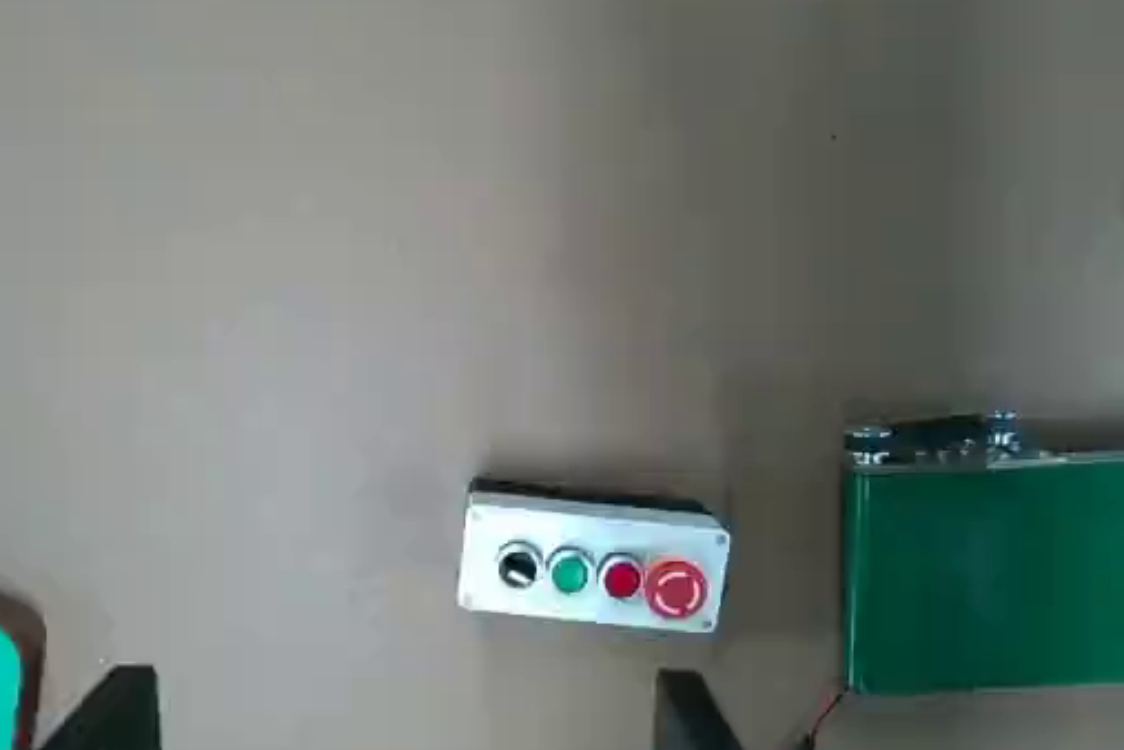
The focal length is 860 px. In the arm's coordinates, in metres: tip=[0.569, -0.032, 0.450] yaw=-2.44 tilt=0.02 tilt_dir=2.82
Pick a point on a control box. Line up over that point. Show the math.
Control box: pixel (639, 564)
Where the gripper would land: (451, 386)
Gap right in the image ≈ 0.120 m
Gap up in the image ≈ -0.106 m
Image right, in the arm's axes = (cos(yaw), sin(yaw)) = (cos(-2.44), sin(-2.44)) = (-0.764, -0.645)
Image up, in the arm's axes = (-sin(yaw), cos(yaw)) = (0.645, -0.764)
Move = gap right * image right + gap up * image up = 0.120 * (-0.764, -0.645) + (-0.106) * (0.645, -0.764) = (-0.160, 0.004) m
Goal = tip + move = (0.569, -0.032) + (-0.160, 0.004) = (0.409, -0.028) m
Distance to move = sqrt((-0.160)^2 + 0.004^2) = 0.160 m
Lined up already (within 0.02 m)? 0.160 >= 0.02, so no
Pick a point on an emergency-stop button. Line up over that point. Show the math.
Emergency-stop button: pixel (679, 586)
Where the gripper would land: (451, 386)
Gap right in the image ≈ 0.142 m
Gap up in the image ≈ -0.116 m
Image right, in the arm's axes = (cos(yaw), sin(yaw)) = (cos(-2.44), sin(-2.44)) = (-0.764, -0.645)
Image up, in the arm's axes = (-sin(yaw), cos(yaw)) = (0.645, -0.764)
Move = gap right * image right + gap up * image up = 0.142 * (-0.764, -0.645) + (-0.116) * (0.645, -0.764) = (-0.183, -0.003) m
Goal = tip + move = (0.569, -0.032) + (-0.183, -0.003) = (0.386, -0.035) m
Distance to move = sqrt((-0.183)^2 + (-0.003)^2) = 0.183 m
Lined up already (within 0.02 m)? 0.183 >= 0.02, so no
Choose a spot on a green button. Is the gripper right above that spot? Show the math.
Green button: pixel (570, 569)
Where the gripper would land: (451, 386)
Gap right in the image ≈ 0.076 m
Gap up in the image ≈ -0.109 m
Image right, in the arm's axes = (cos(yaw), sin(yaw)) = (cos(-2.44), sin(-2.44)) = (-0.764, -0.645)
Image up, in the arm's axes = (-sin(yaw), cos(yaw)) = (0.645, -0.764)
Move = gap right * image right + gap up * image up = 0.076 * (-0.764, -0.645) + (-0.109) * (0.645, -0.764) = (-0.128, 0.034) m
Goal = tip + move = (0.569, -0.032) + (-0.128, 0.034) = (0.441, 0.002) m
Distance to move = sqrt((-0.128)^2 + 0.034^2) = 0.132 m
Lined up (within 0.02 m)? 0.132 >= 0.02, so no
